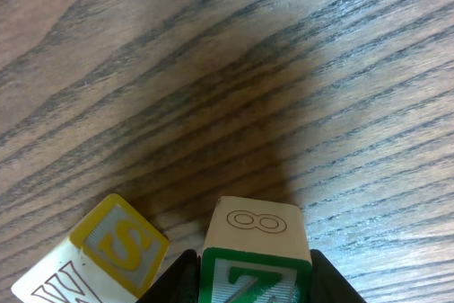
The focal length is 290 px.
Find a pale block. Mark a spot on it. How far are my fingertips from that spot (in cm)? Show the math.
Where the fingertips would meet: at (244, 265), depth ≈ 9.5 cm
Pale block: at (256, 261), depth ≈ 7.9 cm
Forward = object depth − fingertip depth = 7.9 − 9.5 = -1.6 cm
Right of the fingertips ≈ 0.3 cm
Down from the fingertips ≈ -0.7 cm
Total distance = √(forward² + right² + down²) = √((-1.6)² + 0.3² + (-0.7)²) = 1.8 cm
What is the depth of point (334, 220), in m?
0.107
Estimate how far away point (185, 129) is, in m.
0.099
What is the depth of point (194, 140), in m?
0.100
